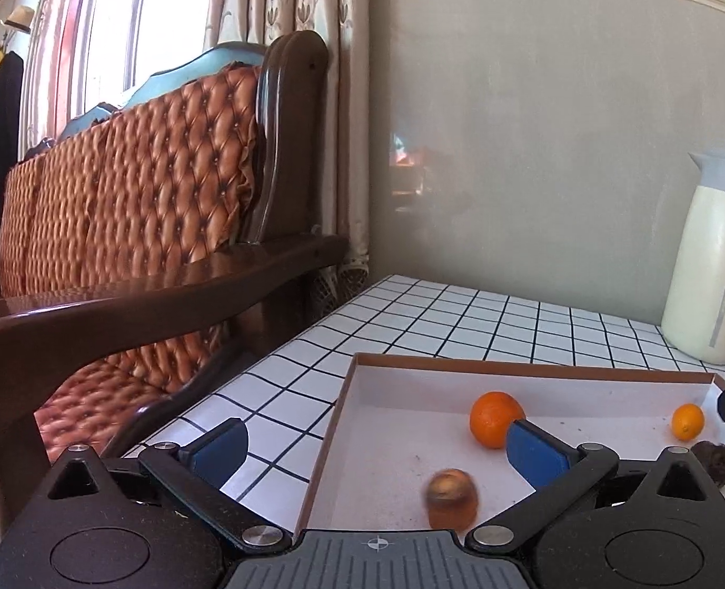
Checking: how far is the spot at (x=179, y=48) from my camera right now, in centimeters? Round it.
Around 94 cm
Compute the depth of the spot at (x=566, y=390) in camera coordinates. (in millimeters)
Around 272 mm
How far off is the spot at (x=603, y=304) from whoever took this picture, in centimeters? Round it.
Around 54 cm
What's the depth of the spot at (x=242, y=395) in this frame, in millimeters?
Around 316 mm
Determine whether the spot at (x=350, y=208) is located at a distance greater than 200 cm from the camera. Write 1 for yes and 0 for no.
0
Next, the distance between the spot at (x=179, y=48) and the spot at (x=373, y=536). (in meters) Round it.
Around 1.32 m
